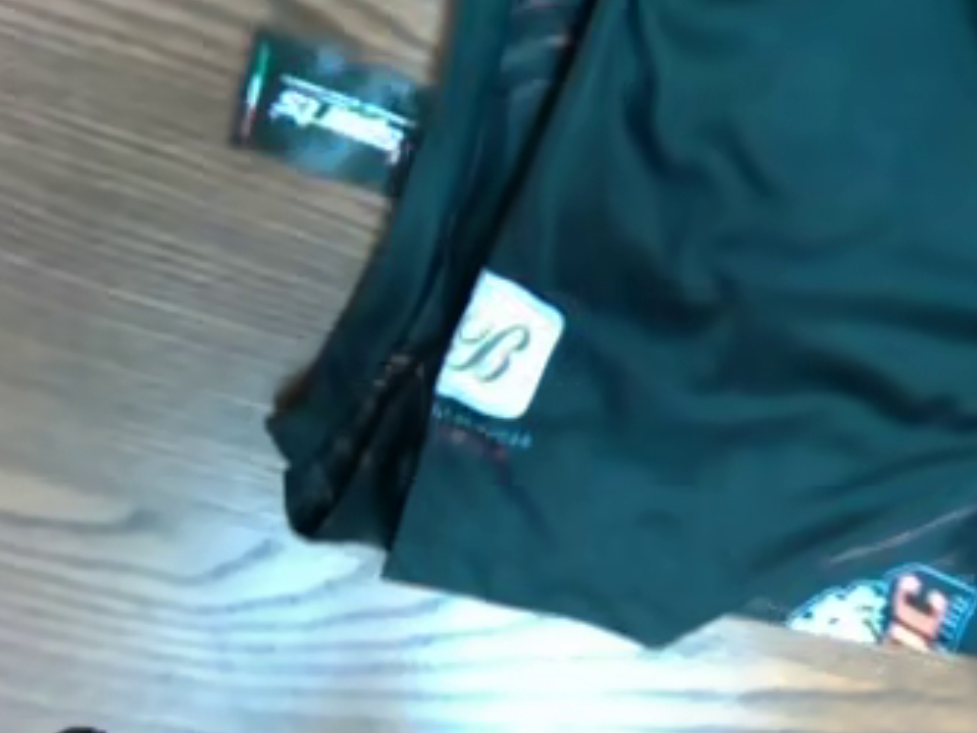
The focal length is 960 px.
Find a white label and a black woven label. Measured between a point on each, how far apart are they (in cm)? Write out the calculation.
White label: at (510, 325), depth ≈ 25.0 cm
Black woven label: at (328, 110), depth ≈ 24.3 cm
Gap in the image plane ≈ 7.1 cm
Depth gap = 25.0 - 24.3 = 0.7 cm
Straight-line distance = sqrt(gap in the image plane^2 + depth gap^2) = sqrt(7.1^2 + 0.7^2) = 7.1 cm
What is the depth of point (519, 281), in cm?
24.6
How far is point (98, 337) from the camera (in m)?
0.263
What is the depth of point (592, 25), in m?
0.227
